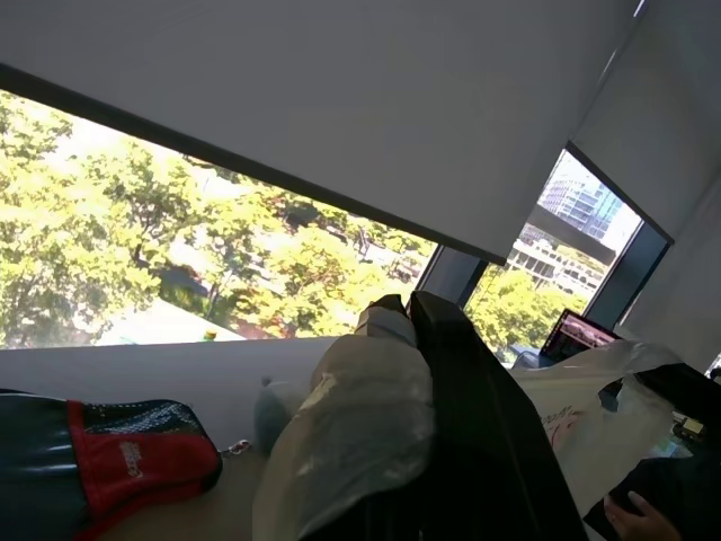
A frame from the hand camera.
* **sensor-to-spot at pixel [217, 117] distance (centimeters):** 71
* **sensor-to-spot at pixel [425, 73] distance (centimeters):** 90
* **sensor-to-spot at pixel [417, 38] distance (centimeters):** 85
